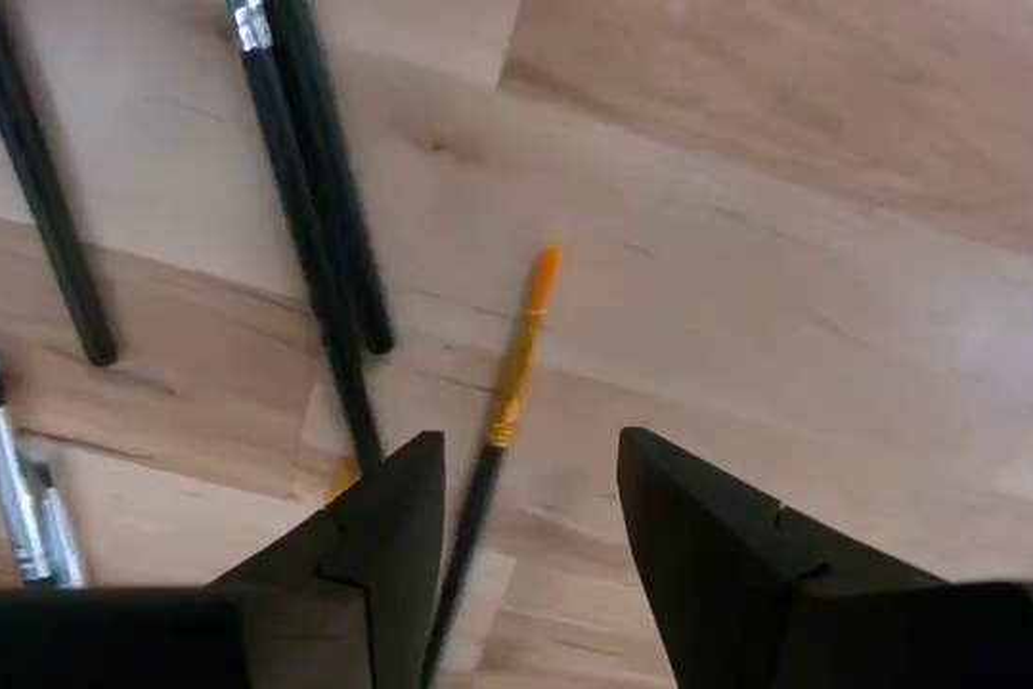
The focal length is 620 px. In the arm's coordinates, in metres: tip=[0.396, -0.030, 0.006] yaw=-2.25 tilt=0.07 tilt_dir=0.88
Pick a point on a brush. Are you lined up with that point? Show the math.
Brush: pixel (14, 485)
Where the gripper would land: (538, 411)
Gap right in the image ~ -0.110 m
Gap up in the image ~ -0.018 m
Image right, in the arm's axes = (cos(yaw), sin(yaw)) = (cos(-2.25), sin(-2.25)) = (-0.628, -0.778)
Image up, in the arm's axes = (-sin(yaw), cos(yaw)) = (0.778, -0.628)
Move = gap right * image right + gap up * image up = -0.110 * (-0.628, -0.778) + (-0.018) * (0.778, -0.628) = (0.055, 0.097) m
Target = tip + move = (0.396, -0.030) + (0.055, 0.097) = (0.451, 0.067) m
Distance to move = sqrt(0.055**2 + 0.097**2) = 0.112 m
Lined up (within 0.02 m)? 0.112 >= 0.02, so no
